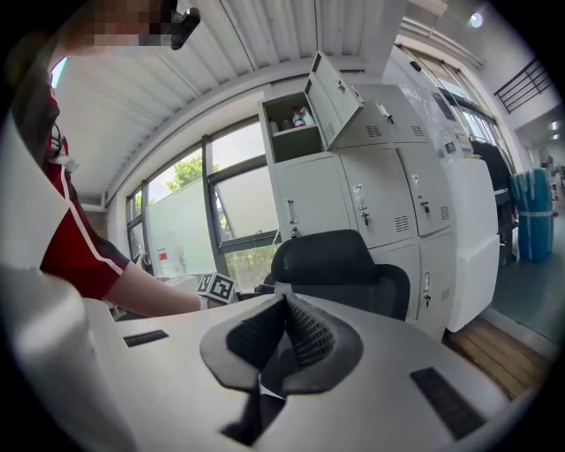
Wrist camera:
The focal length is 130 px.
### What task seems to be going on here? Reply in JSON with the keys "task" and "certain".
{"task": "unclear; a person is near a gripper in a room with lockers, and the gripper does not appear to hold anything", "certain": false}

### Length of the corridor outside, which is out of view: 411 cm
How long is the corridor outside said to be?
411 cm

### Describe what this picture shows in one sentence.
A wide-angle view past a gripper's dark jaws shows a person in a red top on the left, a black chair, and a bank of pale lockers with one upper door open beside large windows.

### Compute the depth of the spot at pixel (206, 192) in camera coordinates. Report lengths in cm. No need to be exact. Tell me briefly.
144 centimetres from the camera.

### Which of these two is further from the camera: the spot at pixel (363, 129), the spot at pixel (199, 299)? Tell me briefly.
I think the spot at pixel (363, 129).

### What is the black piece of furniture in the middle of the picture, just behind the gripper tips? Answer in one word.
Chair

